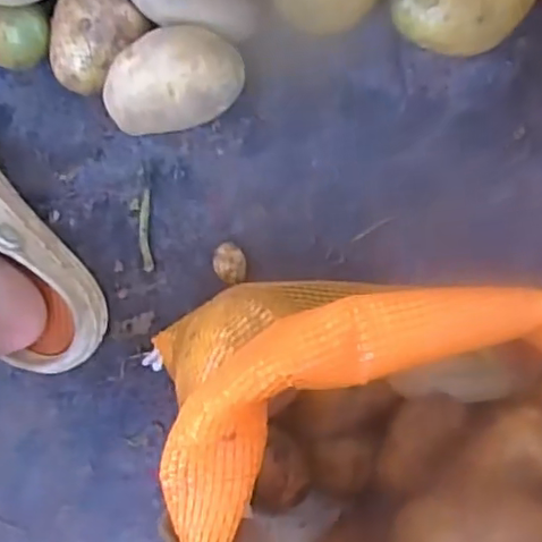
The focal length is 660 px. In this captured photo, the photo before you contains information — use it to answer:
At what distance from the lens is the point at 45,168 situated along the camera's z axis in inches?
20.88

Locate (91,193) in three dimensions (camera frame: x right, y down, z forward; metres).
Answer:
(-0.139, -0.060, 0.522)

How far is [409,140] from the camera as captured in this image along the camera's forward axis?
0.470 metres

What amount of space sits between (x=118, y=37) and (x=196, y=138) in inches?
3.42

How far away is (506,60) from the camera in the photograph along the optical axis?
0.455 m

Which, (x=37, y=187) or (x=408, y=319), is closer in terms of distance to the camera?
(x=408, y=319)

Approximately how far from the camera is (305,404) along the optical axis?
0.408 meters

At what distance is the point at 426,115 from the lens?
46.7cm

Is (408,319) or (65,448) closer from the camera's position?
(408,319)

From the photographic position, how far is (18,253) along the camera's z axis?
47.2 centimetres

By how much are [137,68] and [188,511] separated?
29.7 cm

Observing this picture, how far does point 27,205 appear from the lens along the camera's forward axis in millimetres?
517

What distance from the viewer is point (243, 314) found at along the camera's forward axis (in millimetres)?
352

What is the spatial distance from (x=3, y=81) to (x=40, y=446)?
11.39 inches

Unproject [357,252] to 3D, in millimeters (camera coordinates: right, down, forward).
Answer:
(64, -13, 479)

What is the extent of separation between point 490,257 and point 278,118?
0.185m

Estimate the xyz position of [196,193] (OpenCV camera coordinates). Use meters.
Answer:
(-0.055, -0.058, 0.503)

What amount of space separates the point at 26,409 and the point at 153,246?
0.168m

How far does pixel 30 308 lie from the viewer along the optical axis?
19.27 inches

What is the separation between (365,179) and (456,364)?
0.171 meters
